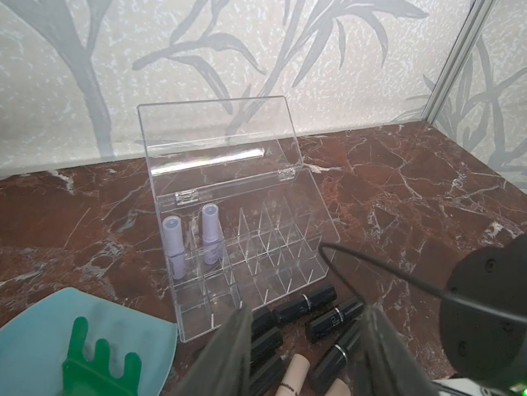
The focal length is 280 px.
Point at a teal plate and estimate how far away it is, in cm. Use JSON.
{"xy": [18, 346], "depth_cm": 23.8}
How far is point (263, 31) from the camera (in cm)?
48.3
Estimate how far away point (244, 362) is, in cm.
8.9
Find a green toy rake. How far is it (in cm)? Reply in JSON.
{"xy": [95, 368], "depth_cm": 23.4}
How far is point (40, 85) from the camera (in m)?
0.374
